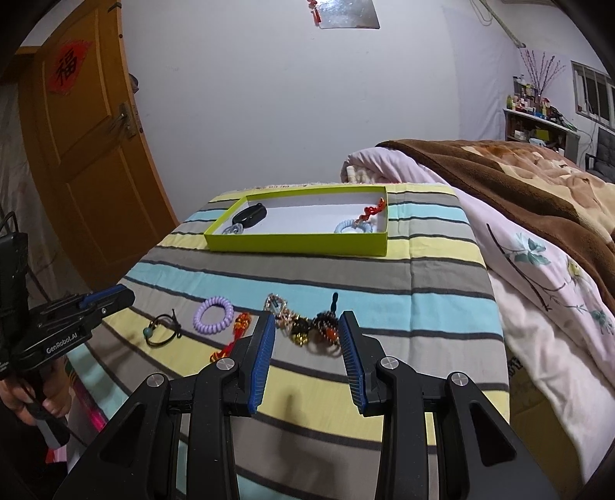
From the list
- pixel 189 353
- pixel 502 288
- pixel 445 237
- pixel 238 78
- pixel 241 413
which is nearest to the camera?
pixel 241 413

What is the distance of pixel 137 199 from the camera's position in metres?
0.952

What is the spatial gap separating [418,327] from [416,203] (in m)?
0.249

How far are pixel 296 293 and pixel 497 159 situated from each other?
0.812 meters

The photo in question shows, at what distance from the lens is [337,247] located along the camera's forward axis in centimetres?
29.7

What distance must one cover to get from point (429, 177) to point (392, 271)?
0.399m

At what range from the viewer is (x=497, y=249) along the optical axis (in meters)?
0.329

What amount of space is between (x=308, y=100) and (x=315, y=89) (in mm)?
78

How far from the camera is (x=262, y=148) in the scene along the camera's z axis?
1262 mm

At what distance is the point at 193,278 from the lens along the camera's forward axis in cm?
32.3

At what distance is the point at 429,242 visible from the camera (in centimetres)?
28.4

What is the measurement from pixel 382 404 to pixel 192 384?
0.066m

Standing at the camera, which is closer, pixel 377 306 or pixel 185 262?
pixel 377 306

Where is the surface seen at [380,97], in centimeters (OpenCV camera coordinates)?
(45.0, -94.1, 119.6)

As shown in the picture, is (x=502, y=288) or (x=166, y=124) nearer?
(x=502, y=288)

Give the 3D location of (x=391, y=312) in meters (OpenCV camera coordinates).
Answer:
(0.082, 0.060, 0.216)

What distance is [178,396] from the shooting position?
61 millimetres

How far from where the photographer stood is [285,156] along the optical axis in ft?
4.310

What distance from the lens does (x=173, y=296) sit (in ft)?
0.967

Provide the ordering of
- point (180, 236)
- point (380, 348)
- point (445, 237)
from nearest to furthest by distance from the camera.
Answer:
point (380, 348) < point (445, 237) < point (180, 236)

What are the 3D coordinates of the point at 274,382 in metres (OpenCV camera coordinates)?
(-0.028, 0.112, 0.179)

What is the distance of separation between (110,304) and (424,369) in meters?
0.278

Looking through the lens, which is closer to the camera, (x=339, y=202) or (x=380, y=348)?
(x=380, y=348)
